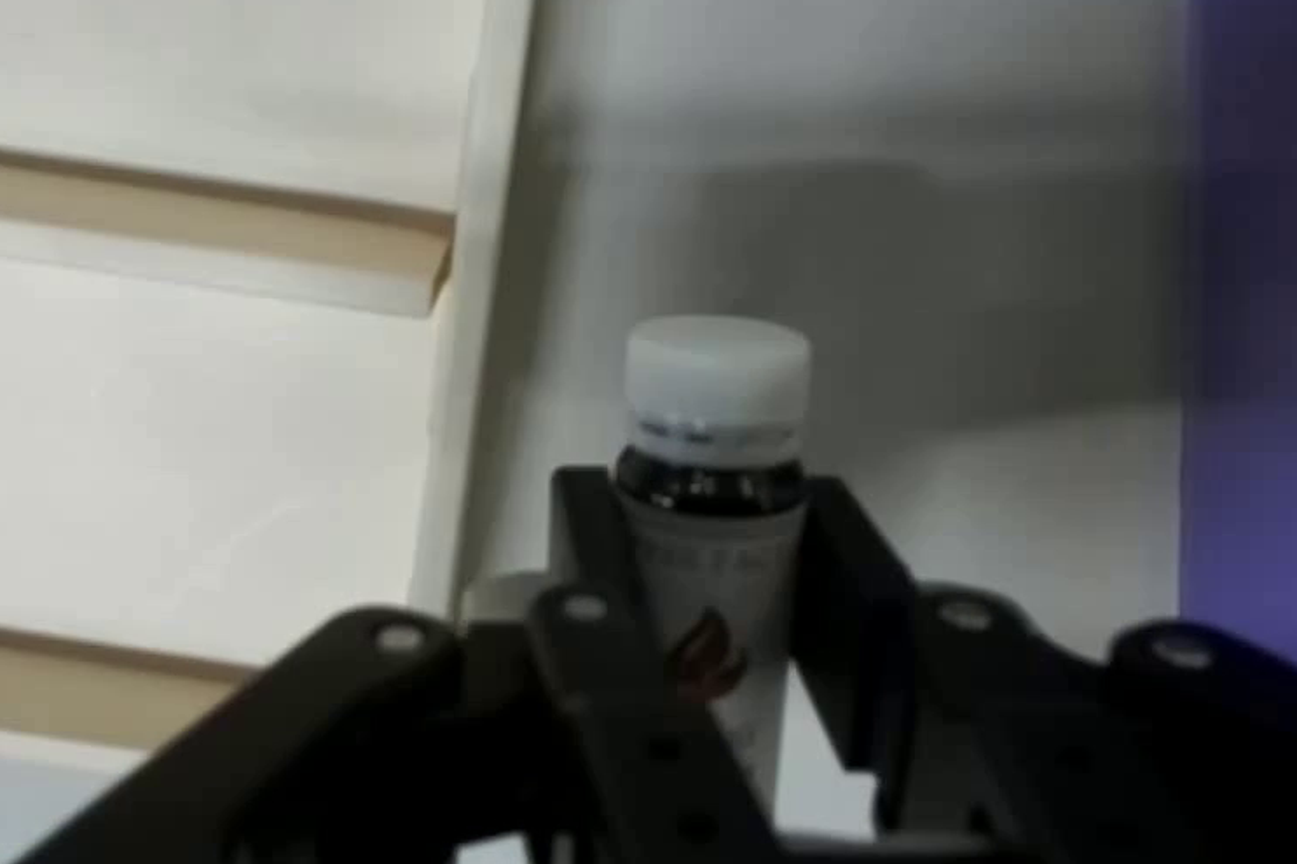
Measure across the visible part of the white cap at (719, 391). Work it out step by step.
Actual size ≈ 2.2 cm
Opposite edges: (625, 391), (807, 391)
Size in pixels = 807 - 625 = 182 px
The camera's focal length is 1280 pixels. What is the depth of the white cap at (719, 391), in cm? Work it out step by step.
Distance from the camera = focal length · actual size / size in pixels = 1280 · 2.2 / 182 = 15.5 cm
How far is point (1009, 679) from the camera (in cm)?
11.6
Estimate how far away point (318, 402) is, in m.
0.22
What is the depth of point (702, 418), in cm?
15.7
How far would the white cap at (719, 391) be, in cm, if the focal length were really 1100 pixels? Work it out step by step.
Distance from the camera = focal length · actual size / size in pixels = 1100 · 2.2 / 182 = 13.3 cm
